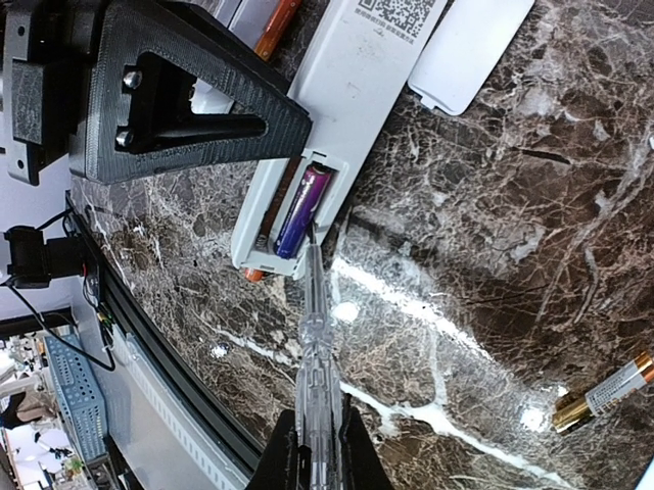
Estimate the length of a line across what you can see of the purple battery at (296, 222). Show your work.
Physical span ≈ 4.2 cm
Edge pixels: (281, 256), (322, 165)
Span in pixels = sqrt((322 - 281)^2 + (256 - 165)^2) = 100 px
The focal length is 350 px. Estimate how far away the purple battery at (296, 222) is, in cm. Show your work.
Depth = focal length * physical span / span in pixels = 350 * 4.2 / 100 = 14.7 cm
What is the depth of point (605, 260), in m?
0.088
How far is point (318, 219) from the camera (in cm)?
14.1
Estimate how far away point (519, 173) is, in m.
0.105
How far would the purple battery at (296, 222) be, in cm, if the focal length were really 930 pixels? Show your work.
Depth = focal length * physical span / span in pixels = 930 * 4.2 / 100 = 39.1 cm
